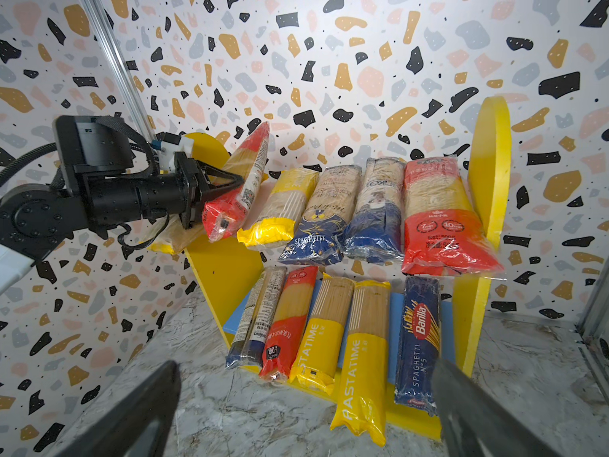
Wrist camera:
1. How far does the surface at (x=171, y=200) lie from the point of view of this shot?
360 mm
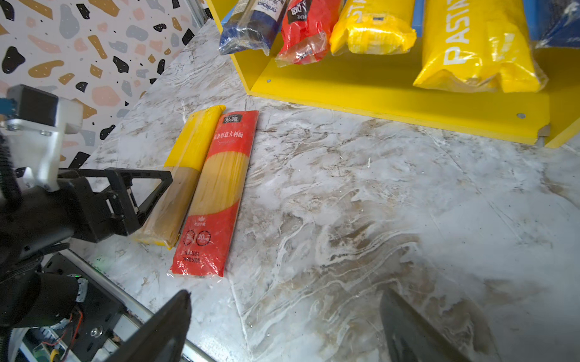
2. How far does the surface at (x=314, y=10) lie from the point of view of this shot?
233 mm
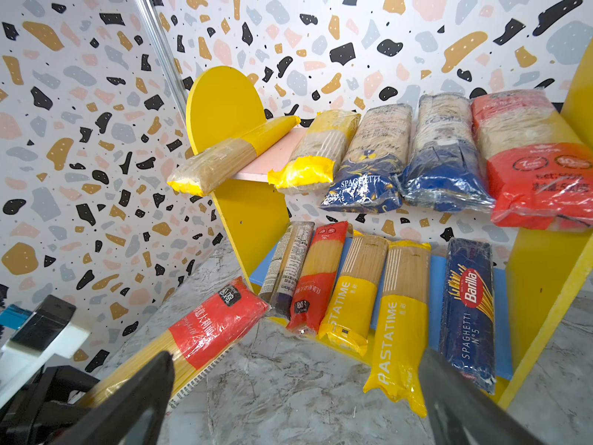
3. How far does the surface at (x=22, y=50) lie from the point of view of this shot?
519 mm
